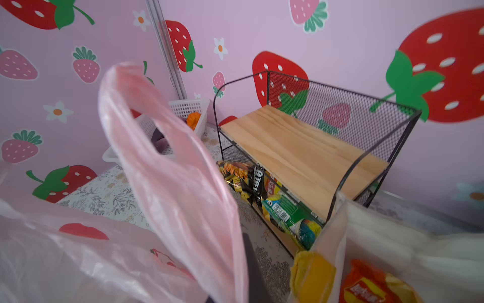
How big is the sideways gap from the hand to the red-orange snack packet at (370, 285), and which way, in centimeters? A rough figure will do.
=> right 13 cm
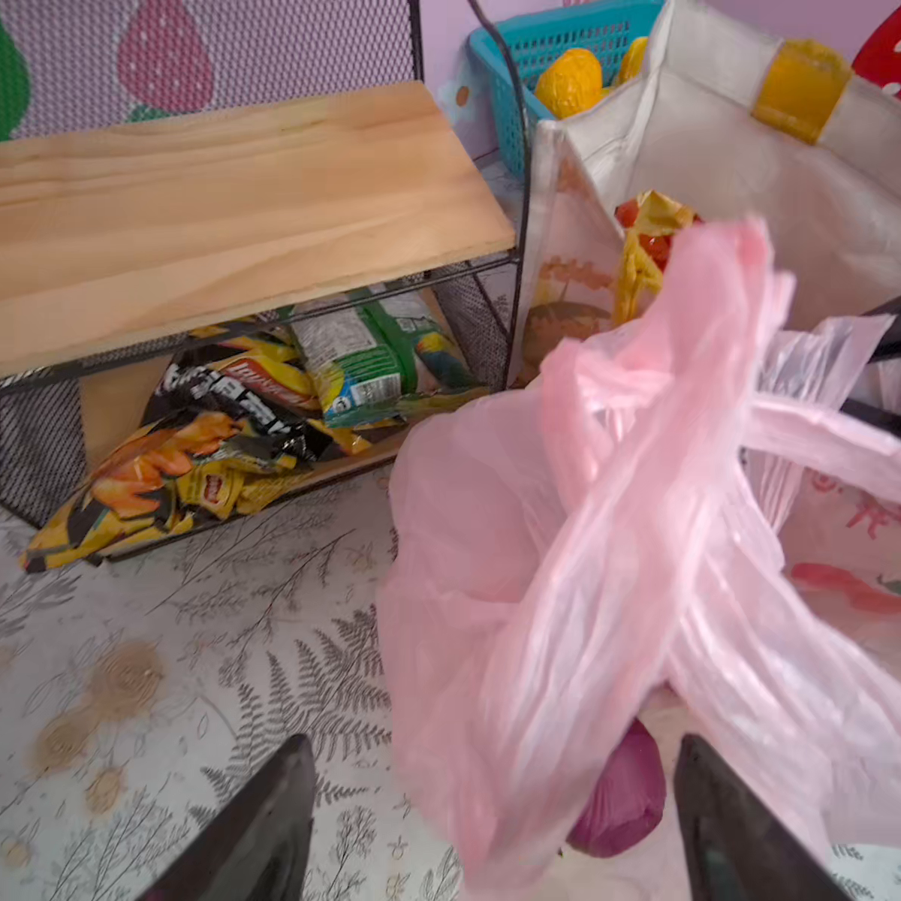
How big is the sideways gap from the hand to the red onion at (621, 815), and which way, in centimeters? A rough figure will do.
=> right 7 cm
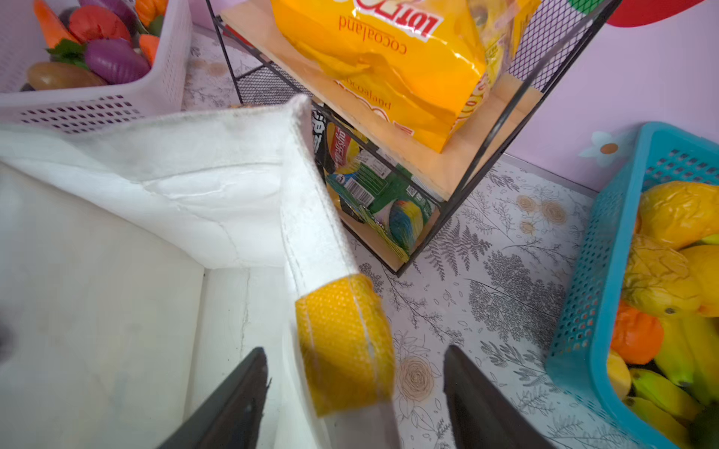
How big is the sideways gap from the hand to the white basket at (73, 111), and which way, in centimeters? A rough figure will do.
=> left 33 cm
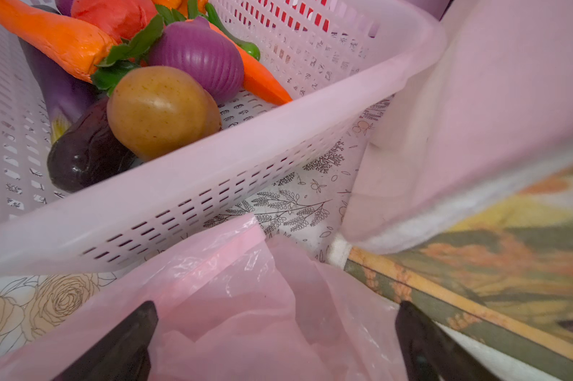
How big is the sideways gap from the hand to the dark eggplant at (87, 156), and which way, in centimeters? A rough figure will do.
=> left 11 cm
